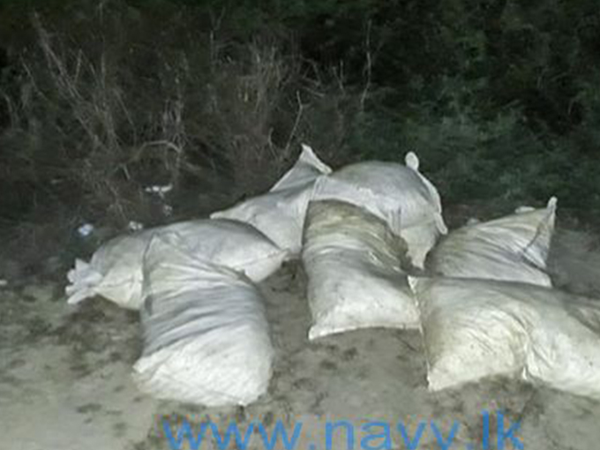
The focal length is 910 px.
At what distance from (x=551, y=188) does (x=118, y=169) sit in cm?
172

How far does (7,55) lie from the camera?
4528mm

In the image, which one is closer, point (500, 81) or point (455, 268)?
point (455, 268)

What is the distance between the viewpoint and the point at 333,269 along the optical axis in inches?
107

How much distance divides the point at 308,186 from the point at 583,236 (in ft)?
3.46

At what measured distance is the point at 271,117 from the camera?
3980 millimetres

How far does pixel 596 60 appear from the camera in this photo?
4.67 m

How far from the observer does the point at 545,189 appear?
11.9ft

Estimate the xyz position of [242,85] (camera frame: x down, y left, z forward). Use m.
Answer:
(-0.57, 0.23, 3.72)

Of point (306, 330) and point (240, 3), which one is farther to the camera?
point (240, 3)

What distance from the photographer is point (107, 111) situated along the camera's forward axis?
139 inches

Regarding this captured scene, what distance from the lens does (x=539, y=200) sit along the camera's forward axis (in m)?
3.56

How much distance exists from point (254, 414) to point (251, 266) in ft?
1.76

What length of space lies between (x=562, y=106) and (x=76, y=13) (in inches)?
101

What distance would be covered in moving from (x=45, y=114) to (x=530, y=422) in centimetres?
249

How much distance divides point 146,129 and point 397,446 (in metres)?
2.06

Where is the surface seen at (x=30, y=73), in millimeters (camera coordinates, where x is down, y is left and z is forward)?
(-638, 1136, 3868)

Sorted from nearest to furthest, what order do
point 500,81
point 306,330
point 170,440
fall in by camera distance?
point 170,440 → point 306,330 → point 500,81

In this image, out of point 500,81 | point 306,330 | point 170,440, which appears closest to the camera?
point 170,440

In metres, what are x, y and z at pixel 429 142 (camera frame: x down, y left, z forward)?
(-0.35, -0.55, 3.90)

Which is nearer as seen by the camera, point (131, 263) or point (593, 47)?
point (131, 263)

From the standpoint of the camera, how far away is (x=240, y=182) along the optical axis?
362 centimetres

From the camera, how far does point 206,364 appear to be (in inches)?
95.8
